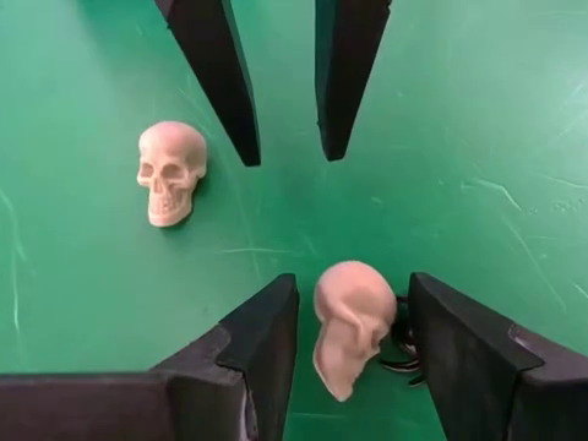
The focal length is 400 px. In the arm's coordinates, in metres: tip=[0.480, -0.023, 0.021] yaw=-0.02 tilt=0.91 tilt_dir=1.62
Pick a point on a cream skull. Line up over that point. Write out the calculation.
Cream skull: at (350, 325)
Spot straight below the gripper: (352, 292)
Gap right in the picture ≈ -0.001 m
Gap up in the picture ≈ -0.010 m
Picture right, in the arm's axes = (cos(yaw), sin(yaw)) = (cos(-0.02), sin(-0.02)) = (1.000, -0.020)
Picture up, in the arm's axes = (-sin(yaw), cos(yaw)) = (0.020, 1.000)
Move = gap right × picture right + gap up × picture up = -0.001 × (1.000, -0.020) + (-0.010) × (0.020, 1.000) = (-0.001, -0.010) m
New position = tip + move = (0.480, -0.023) + (-0.001, -0.010) = (0.479, -0.033) m
Distance to move = √((-0.001)² + (-0.010)²) = 0.010 m
Lined up before the move (within 0.02 m)? 0.010 < 0.02, so yes
